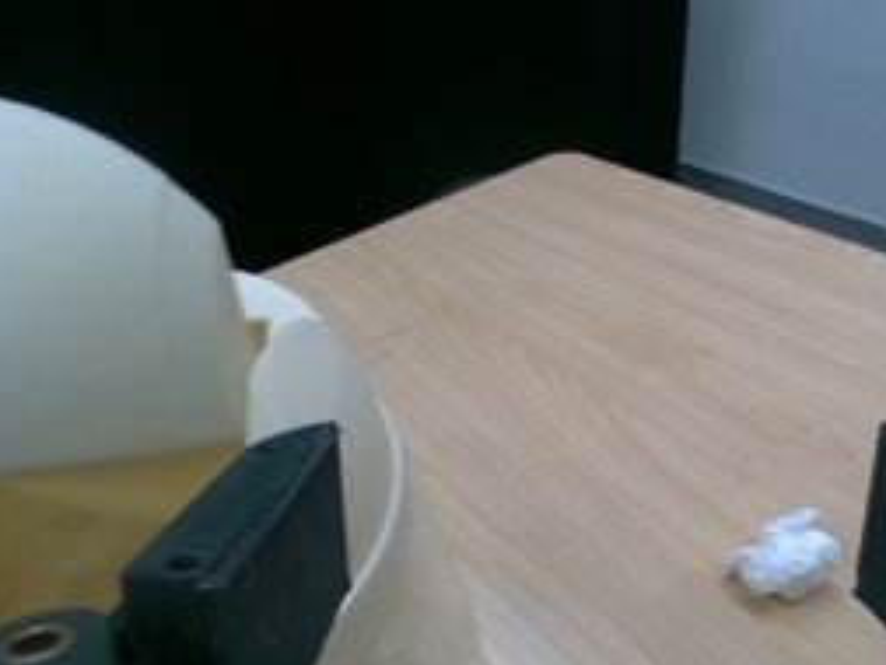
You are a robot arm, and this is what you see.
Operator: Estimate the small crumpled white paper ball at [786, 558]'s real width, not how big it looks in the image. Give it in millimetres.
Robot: I'd put it at 36 millimetres.
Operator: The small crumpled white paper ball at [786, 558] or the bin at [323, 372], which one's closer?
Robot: The bin, I think.
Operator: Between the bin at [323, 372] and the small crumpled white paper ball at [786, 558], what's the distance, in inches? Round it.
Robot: It's about 8 inches.
